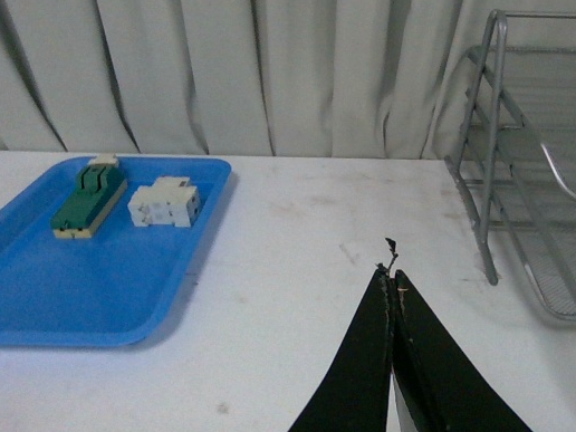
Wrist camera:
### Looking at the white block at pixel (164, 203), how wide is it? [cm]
Maybe 9.0 centimetres.

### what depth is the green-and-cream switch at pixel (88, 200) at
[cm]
It's 59.9 centimetres away.

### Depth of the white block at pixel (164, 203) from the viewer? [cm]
That's 58.2 centimetres.

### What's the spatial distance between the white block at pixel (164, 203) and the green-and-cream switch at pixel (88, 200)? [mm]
Roughly 112 millimetres.

